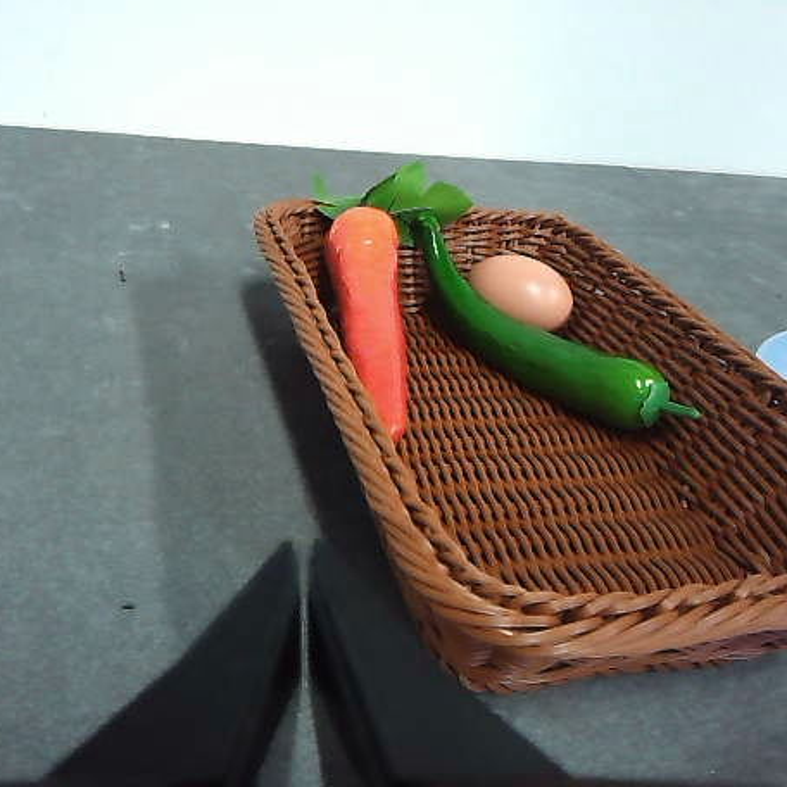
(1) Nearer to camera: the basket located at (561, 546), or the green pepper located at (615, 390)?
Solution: The basket.
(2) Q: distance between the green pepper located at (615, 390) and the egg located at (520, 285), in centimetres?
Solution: About 9.1 cm.
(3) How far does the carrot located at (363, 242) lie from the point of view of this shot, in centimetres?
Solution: About 39.3 cm.
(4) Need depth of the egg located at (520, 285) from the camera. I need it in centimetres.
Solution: About 41.8 cm.
